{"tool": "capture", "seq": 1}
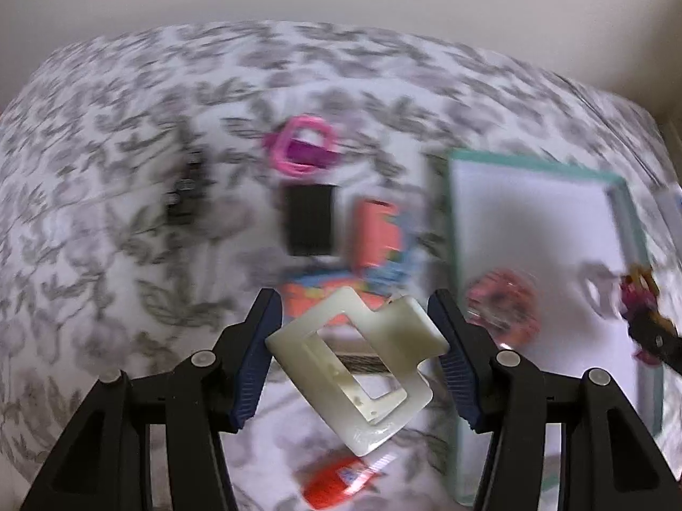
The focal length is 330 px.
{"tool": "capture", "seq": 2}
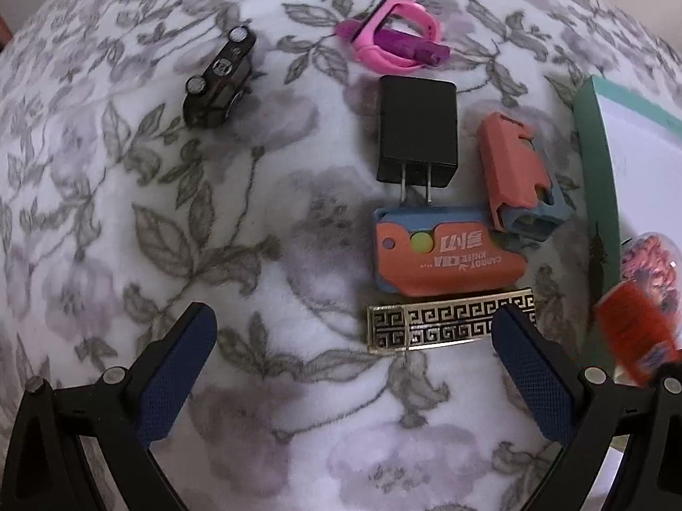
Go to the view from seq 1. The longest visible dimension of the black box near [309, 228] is 0.058 m.
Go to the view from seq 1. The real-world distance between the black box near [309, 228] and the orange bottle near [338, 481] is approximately 0.190 m.
